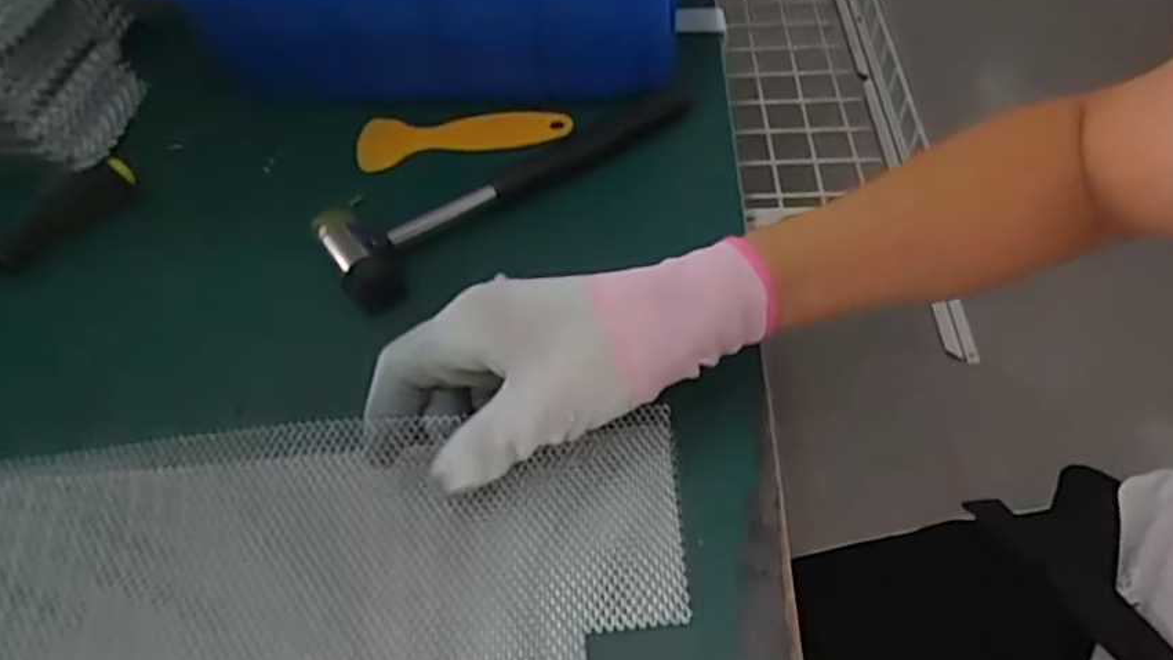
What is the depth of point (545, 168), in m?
0.438
